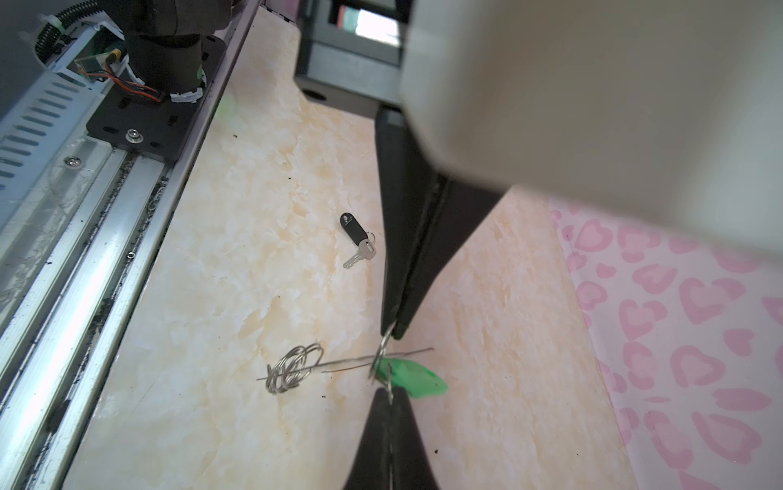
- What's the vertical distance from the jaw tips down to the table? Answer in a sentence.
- To bring its tips level with the table, the hand must descend 20 cm.
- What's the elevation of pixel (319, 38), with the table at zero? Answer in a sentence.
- Measured up from the table, pixel (319, 38) is at 25 cm.
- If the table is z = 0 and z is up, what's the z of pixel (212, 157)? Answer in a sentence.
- Pixel (212, 157) is 0 cm above the table.
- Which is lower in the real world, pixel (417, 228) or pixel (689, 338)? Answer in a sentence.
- The one that's lower is pixel (689, 338).
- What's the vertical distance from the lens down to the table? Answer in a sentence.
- The camera is 30 cm above the table.
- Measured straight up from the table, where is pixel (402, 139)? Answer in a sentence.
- Relative to the table, the height of pixel (402, 139) is 25 cm.
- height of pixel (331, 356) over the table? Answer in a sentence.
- Relative to the table, the height of pixel (331, 356) is 0 cm.
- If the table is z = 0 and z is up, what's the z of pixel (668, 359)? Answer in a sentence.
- Measured up from the table, pixel (668, 359) is at 9 cm.
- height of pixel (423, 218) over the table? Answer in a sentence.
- Pixel (423, 218) is 24 cm above the table.
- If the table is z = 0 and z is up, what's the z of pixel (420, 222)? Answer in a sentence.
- Pixel (420, 222) is 24 cm above the table.
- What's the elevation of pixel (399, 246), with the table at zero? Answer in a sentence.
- Pixel (399, 246) is 23 cm above the table.
